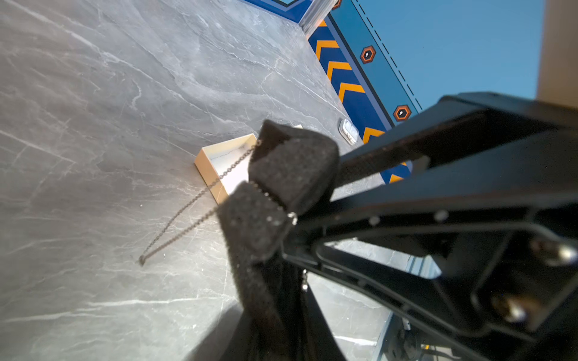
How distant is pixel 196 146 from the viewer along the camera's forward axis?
268mm

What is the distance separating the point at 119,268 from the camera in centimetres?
17.9

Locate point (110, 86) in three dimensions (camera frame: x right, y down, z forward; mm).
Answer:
(-196, -97, 231)

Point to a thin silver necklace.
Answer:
(200,195)

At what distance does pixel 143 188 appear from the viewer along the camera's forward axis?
0.698 feet

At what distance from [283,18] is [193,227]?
629mm

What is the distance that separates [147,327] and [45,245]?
10.1cm

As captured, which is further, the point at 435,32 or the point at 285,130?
the point at 435,32

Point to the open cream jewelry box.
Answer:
[225,162]

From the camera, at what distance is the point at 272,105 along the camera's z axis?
0.402m

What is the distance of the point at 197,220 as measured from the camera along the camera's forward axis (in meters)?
0.234

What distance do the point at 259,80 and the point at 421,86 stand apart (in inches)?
17.90

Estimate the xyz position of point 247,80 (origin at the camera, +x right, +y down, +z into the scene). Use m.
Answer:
(-0.067, -0.172, 0.385)

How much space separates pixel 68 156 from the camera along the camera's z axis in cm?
18.5

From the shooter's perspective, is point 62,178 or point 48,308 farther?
point 62,178

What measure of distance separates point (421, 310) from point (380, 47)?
701 mm

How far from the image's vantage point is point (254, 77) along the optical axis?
0.401m

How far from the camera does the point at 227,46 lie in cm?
38.6

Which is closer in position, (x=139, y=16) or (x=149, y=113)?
(x=149, y=113)
